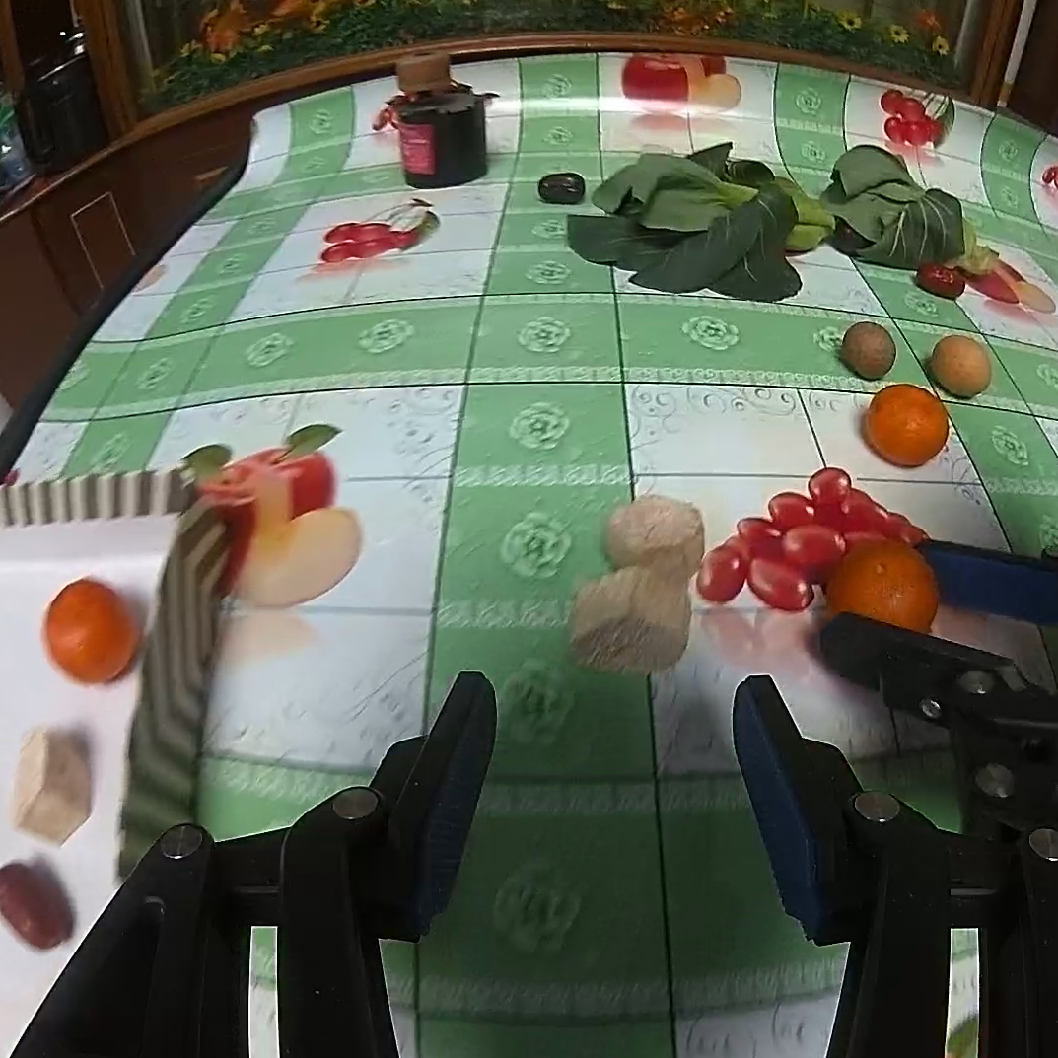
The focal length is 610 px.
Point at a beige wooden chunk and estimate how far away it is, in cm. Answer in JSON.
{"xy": [627, 616], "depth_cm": 14.0}
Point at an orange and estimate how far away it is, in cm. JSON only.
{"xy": [906, 420], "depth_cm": 19.0}
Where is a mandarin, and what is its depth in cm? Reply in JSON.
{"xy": [106, 625], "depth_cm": 12.8}
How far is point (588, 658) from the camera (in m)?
0.154
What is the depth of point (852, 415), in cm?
21.8
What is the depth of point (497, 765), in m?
0.142
